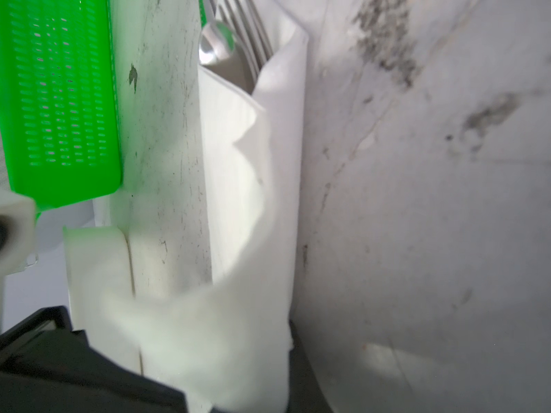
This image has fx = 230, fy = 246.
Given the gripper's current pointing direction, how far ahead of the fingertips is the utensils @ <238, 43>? Estimated 40 mm.
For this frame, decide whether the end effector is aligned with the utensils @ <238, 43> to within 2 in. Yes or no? No.
